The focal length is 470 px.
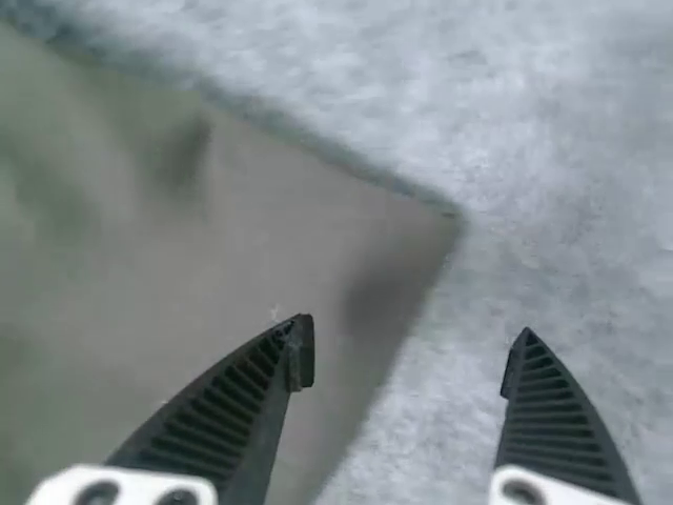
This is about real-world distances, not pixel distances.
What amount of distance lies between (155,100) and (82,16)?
3.2cm

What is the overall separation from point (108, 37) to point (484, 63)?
117 millimetres

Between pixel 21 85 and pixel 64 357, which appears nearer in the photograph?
pixel 21 85

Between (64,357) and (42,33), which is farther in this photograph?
(64,357)

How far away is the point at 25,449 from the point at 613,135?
0.238 metres

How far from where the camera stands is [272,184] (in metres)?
0.157

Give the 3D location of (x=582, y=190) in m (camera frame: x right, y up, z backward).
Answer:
(0.078, 0.021, -0.158)

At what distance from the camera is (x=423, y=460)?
0.180 meters

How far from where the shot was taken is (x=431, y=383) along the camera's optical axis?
173mm

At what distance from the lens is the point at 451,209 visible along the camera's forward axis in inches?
6.27

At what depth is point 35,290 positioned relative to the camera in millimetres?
164

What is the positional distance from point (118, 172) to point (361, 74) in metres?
0.085

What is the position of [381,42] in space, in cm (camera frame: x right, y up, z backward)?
(1.1, 6.5, -14.8)

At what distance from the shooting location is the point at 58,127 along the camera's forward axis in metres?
0.152

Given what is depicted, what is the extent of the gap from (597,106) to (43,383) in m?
0.214

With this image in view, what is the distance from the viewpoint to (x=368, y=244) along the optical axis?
0.161 meters

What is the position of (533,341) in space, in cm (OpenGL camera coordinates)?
(4.7, -2.2, -11.9)

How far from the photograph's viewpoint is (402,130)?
15.4 centimetres

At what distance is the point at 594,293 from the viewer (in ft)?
0.544

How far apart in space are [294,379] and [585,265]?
108mm
